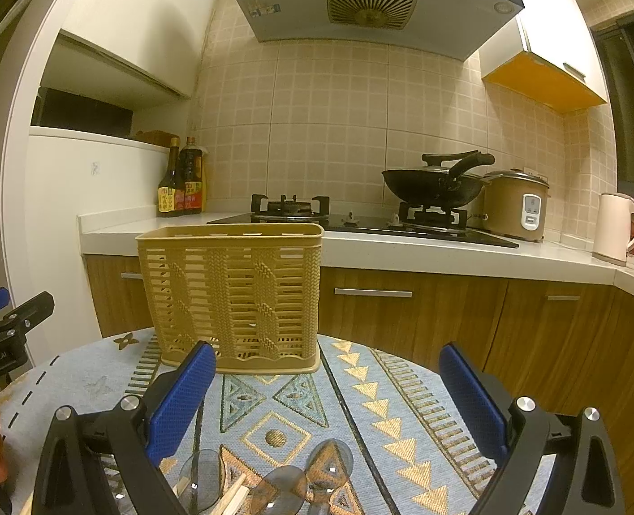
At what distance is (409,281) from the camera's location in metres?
0.491

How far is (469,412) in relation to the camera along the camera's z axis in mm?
72

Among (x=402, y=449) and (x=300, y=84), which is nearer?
(x=402, y=449)

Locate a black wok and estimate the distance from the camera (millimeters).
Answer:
(433,186), 662 millimeters

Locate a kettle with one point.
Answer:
(618, 228)

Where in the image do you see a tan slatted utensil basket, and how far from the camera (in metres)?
(237, 297), 0.247 metres

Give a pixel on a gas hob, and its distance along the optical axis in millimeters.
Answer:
[290,203], 776 millimeters

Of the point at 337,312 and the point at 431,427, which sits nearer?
the point at 431,427

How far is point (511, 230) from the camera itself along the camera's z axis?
2.599 feet

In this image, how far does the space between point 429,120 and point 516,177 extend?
421mm

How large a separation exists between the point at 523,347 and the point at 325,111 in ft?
3.387

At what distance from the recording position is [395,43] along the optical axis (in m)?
0.862

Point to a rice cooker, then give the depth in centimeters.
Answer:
(516, 203), 75.9 centimeters

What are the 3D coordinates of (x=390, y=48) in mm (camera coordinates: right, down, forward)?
(293, -889, 887)

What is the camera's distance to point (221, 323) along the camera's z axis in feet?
0.830

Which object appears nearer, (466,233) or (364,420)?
(364,420)

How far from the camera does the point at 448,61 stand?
87.8 cm

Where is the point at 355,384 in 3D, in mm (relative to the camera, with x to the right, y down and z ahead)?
(38, 129, 257)

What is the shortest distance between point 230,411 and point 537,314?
0.668m

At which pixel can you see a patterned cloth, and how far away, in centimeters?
(411, 409), 21.8 centimeters

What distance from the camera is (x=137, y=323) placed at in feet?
1.808

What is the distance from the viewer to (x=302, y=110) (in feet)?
3.200

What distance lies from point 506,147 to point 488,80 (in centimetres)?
32.9
